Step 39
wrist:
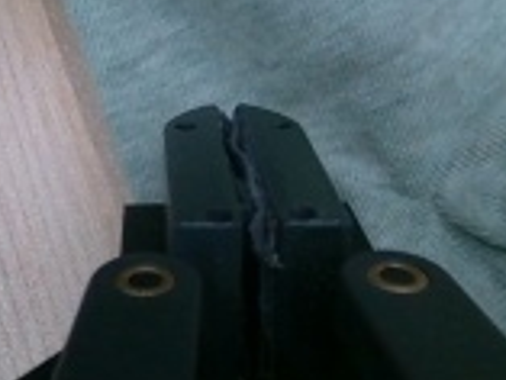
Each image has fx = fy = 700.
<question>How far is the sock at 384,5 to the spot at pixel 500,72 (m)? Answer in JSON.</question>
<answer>{"value_m": 0.020}</answer>
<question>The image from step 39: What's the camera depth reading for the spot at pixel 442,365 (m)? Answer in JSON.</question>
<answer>{"value_m": 0.050}</answer>
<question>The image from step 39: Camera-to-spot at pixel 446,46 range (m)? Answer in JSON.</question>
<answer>{"value_m": 0.112}</answer>
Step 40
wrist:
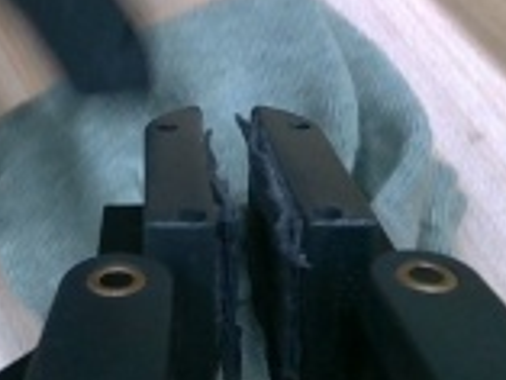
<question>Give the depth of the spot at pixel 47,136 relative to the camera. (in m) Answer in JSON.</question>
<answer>{"value_m": 0.147}</answer>
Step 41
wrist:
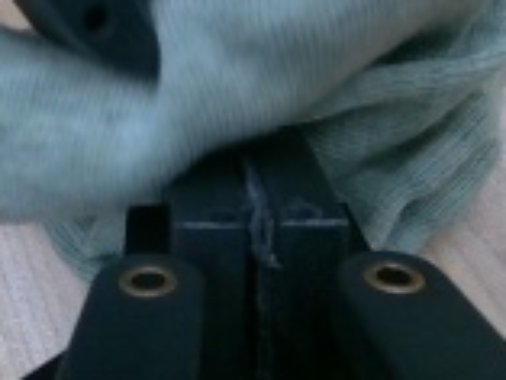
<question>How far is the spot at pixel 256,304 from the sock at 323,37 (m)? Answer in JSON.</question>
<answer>{"value_m": 0.026}</answer>
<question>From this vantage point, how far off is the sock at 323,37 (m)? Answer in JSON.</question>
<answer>{"value_m": 0.066}</answer>
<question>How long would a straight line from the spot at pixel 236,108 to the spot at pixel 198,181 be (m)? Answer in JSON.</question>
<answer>{"value_m": 0.009}</answer>
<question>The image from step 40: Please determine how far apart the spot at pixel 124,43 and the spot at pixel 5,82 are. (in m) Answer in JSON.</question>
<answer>{"value_m": 0.066}</answer>
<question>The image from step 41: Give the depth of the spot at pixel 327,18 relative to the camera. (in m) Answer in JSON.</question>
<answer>{"value_m": 0.067}</answer>
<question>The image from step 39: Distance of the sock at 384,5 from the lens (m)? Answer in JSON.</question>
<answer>{"value_m": 0.111}</answer>
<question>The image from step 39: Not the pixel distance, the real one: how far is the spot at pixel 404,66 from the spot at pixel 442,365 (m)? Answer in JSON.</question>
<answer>{"value_m": 0.069}</answer>
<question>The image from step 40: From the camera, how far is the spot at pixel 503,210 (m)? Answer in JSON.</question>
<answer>{"value_m": 0.152}</answer>
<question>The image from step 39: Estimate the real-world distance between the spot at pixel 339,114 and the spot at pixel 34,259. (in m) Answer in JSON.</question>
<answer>{"value_m": 0.053}</answer>
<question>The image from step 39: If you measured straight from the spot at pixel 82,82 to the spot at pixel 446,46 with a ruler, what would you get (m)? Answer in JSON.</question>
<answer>{"value_m": 0.059}</answer>
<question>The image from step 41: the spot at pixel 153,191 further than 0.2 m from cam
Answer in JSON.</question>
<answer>{"value": false}</answer>
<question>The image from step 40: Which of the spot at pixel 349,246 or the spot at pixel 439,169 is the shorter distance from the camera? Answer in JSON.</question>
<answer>{"value": "spot at pixel 349,246"}</answer>
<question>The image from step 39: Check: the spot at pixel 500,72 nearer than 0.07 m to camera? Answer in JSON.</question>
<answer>{"value": false}</answer>
